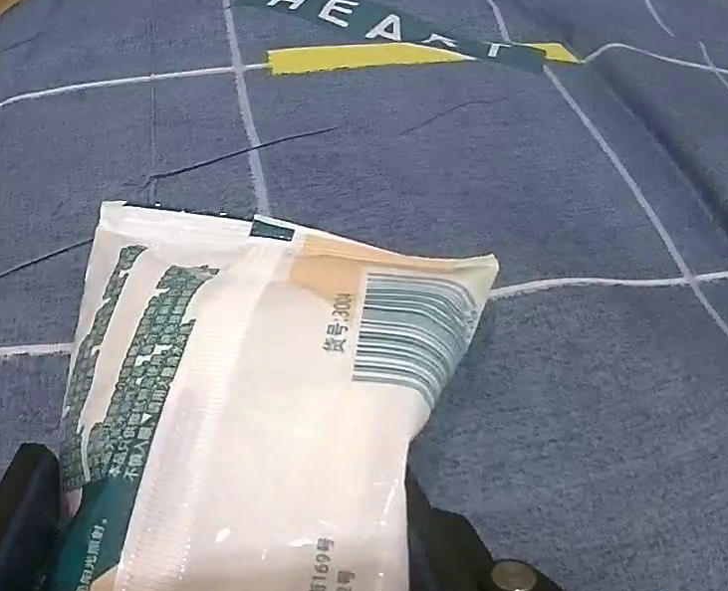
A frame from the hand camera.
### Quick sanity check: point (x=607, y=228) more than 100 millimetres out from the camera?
yes

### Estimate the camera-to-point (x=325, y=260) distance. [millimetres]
118

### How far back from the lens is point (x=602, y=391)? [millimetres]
141

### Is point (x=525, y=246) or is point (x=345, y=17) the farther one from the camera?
point (x=345, y=17)

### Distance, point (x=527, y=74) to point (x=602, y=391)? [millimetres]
144

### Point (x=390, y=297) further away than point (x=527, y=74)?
no

